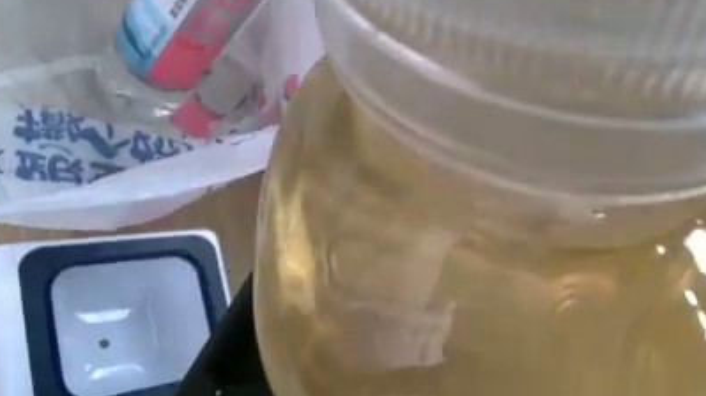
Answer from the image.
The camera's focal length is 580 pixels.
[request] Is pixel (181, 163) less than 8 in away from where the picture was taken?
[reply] No.
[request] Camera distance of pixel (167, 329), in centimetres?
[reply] Roughly 30.7 cm.
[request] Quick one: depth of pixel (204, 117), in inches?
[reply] Roughly 16.6 in.
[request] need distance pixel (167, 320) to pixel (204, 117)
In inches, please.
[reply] Roughly 6.4 in.
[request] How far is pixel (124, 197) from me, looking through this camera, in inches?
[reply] Roughly 12.3 in.
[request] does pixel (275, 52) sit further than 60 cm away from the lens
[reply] No.
